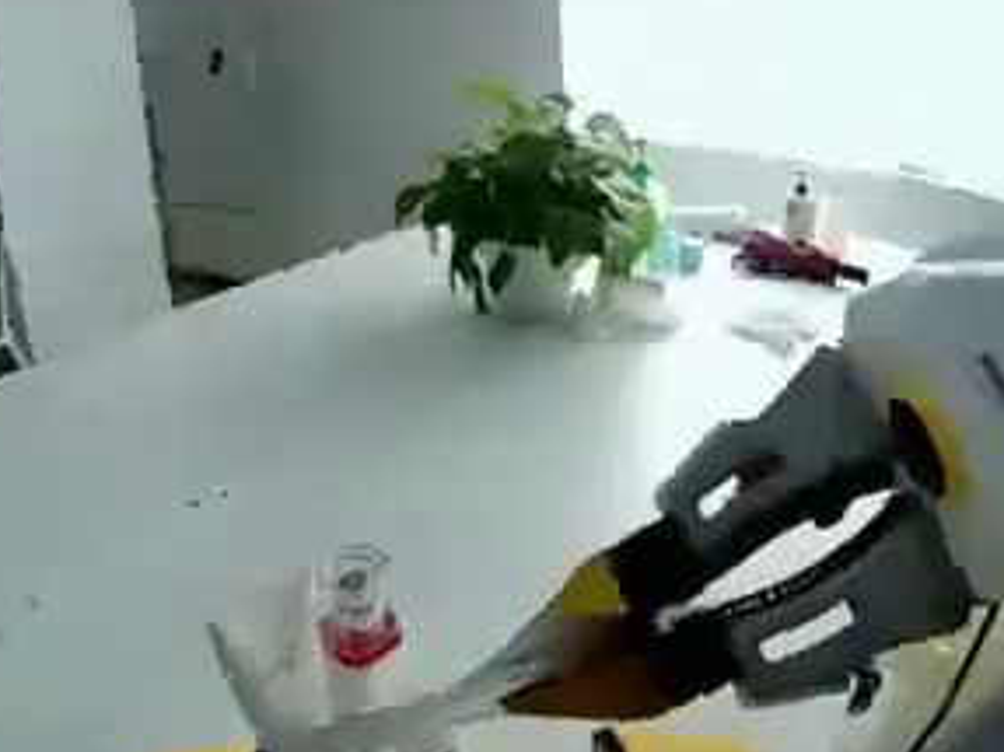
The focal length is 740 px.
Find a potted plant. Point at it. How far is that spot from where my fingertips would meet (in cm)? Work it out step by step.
Where the fingertips would meet: pixel (394, 683), depth ≈ 12.4 cm
Potted plant: pixel (529, 204), depth ≈ 101.9 cm
Forward = object depth − fingertip depth = 101.9 − 12.4 = 89.5 cm
Right of the fingertips ≈ 17.4 cm
Down from the fingertips ≈ -32.8 cm
Distance = √(forward² + right² + down²) = √(89.5² + 17.4² + (-32.8)²) = 96.9 cm
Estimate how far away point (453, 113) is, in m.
2.71
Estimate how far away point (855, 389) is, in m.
0.17
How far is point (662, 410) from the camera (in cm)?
84.7
